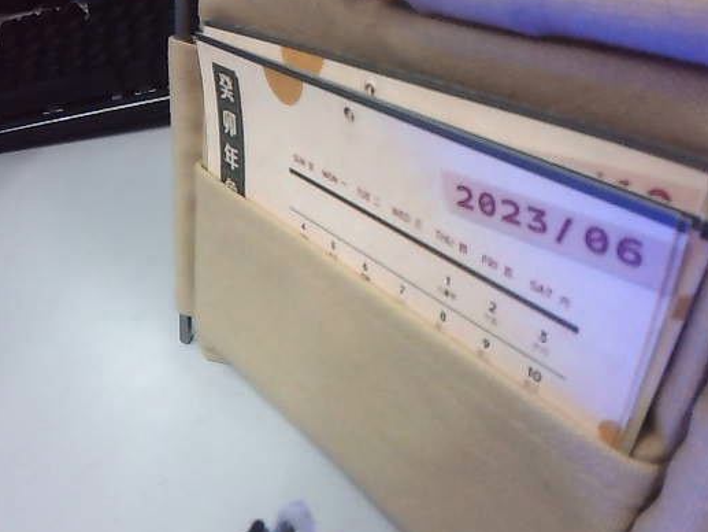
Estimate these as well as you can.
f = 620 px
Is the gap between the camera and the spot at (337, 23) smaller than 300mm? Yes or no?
yes
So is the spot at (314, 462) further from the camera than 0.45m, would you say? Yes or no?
no
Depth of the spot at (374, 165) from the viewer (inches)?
Somewhere near 5.9in.
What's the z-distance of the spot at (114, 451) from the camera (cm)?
Maybe 23.5cm.
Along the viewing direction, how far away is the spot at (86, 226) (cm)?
About 35.1cm from the camera.
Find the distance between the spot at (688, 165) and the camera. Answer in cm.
Roughly 10.0cm.
